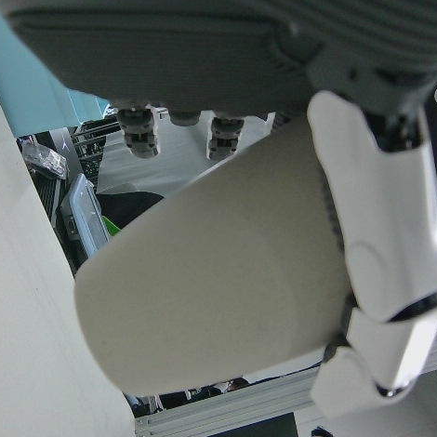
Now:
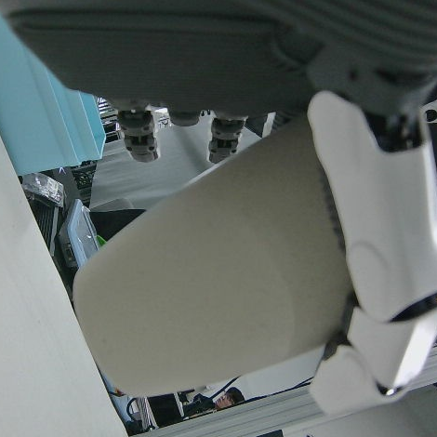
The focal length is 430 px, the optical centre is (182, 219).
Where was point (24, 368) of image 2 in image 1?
[19, 335]
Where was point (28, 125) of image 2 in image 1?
[24, 80]
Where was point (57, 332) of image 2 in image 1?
[57, 302]
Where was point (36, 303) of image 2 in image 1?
[34, 269]
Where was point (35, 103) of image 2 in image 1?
[32, 56]
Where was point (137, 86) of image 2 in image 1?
on the gripper
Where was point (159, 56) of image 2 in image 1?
on the gripper
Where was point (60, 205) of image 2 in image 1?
[63, 177]
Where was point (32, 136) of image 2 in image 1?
[28, 92]
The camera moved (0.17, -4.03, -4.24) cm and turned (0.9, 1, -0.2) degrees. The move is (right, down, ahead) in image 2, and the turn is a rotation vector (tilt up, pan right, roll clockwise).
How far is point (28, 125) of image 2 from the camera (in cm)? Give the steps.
In image 1: (24, 80)
Lens distortion: small
Without the rotation = (24, 80) rotated by (-0.9, -1, 0.2) degrees = (17, 86)
Shift in y = 86 - 125 = -39 px
Pixels from centre = 86 - 219 = -133 px
Depth = (focal length * move down - pixels from centre * move ahead) / shift = (430 * (-4.03) - (-133) * (-4.24)) / (-39) = (-1732.9 - 563.92) / (-39) = -2296.82 / (-39) = 58.9 cm
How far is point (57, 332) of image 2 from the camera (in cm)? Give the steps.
In image 1: (57, 302)
Lens distortion: small
Without the rotation = (57, 302) rotated by (-0.9, -1, 0.2) degrees = (48, 309)
Shift in y = 309 - 332 = -23 px
Pixels from centre = 309 - 219 = 90 px
Depth = (focal length * move down - pixels from centre * move ahead) / shift = (430 * (-4.03) - 90 * (-4.24)) / (-23) = (-1732.9 - (-381.6)) / (-23) = -1351.3 / (-23) = 58.8 cm
